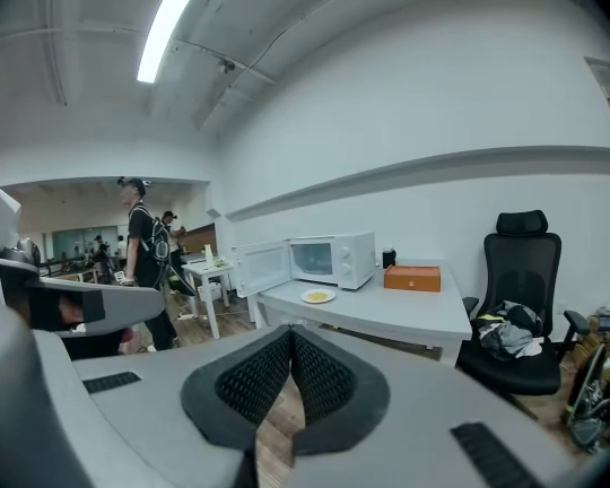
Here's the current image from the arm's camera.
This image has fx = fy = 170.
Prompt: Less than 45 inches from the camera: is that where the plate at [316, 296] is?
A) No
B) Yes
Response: B

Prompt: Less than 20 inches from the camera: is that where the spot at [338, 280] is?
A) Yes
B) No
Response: B

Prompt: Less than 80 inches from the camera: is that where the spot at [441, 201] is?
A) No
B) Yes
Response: B

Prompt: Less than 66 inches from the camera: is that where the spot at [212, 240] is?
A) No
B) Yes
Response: A

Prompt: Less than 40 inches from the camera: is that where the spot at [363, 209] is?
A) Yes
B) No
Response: B

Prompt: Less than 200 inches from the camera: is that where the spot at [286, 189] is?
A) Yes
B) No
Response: A

